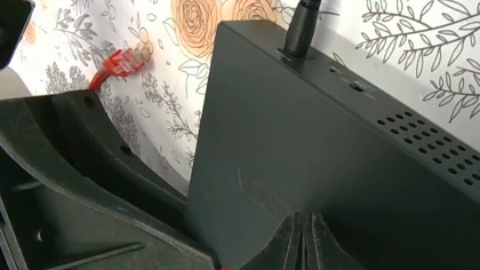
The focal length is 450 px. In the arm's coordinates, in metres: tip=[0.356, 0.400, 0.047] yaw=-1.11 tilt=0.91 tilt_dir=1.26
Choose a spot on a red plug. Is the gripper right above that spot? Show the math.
Red plug: pixel (122, 63)
Where the gripper would land: (356, 200)
Offset right in the picture ≈ -0.162 m
Offset up in the picture ≈ 0.042 m
Picture right, in the arm's axes = (cos(yaw), sin(yaw)) = (cos(-1.11), sin(-1.11)) = (0.445, -0.896)
Picture up, in the arm's axes = (-sin(yaw), cos(yaw)) = (0.896, 0.445)
Move = offset right × picture right + offset up × picture up = -0.162 × (0.445, -0.896) + 0.042 × (0.896, 0.445) = (-0.034, 0.164) m
Goal = tip + move = (0.356, 0.400) + (-0.034, 0.164) = (0.322, 0.564) m
Distance to move = √((-0.034)² + 0.164²) = 0.167 m
Lined up (within 0.02 m)? 0.167 ≥ 0.02, so no
